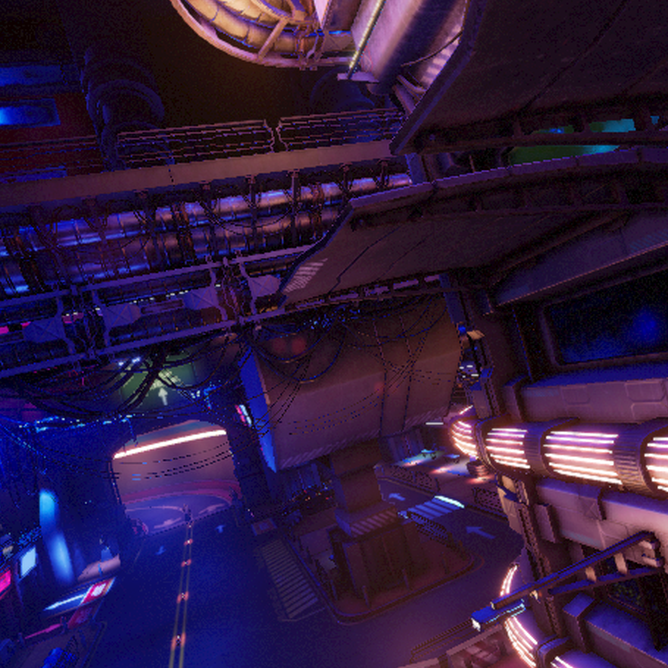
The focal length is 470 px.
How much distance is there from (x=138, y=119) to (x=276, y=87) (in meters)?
28.0

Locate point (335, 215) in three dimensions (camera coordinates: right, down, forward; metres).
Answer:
(0.09, -4.63, 19.13)

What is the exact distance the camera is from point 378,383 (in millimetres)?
22419

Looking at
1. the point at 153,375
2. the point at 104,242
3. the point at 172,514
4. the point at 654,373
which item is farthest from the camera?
the point at 172,514

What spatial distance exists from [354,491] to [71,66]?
65.0 m

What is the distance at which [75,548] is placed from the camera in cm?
4232

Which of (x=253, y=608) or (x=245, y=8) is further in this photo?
(x=253, y=608)

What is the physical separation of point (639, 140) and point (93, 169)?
221 ft

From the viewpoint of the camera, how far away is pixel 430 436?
5291 cm

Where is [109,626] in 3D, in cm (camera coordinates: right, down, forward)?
(-1417, 1855, 2864)

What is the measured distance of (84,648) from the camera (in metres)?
25.9

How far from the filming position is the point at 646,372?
6670 mm

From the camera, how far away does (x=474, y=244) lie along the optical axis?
7.21m

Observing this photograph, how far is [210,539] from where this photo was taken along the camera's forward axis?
138 feet

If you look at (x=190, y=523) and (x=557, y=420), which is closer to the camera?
(x=557, y=420)

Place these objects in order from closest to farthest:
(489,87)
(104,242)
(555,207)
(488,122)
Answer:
(489,87) < (488,122) < (555,207) < (104,242)

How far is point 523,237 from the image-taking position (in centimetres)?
731

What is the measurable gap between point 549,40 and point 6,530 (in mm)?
53251

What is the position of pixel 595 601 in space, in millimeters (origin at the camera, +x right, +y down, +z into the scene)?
(5212, 5344, 8830)

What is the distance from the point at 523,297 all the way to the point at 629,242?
7.63ft

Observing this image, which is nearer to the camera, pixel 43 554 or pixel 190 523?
pixel 43 554

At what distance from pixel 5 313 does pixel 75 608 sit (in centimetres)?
2880

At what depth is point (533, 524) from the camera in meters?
9.17
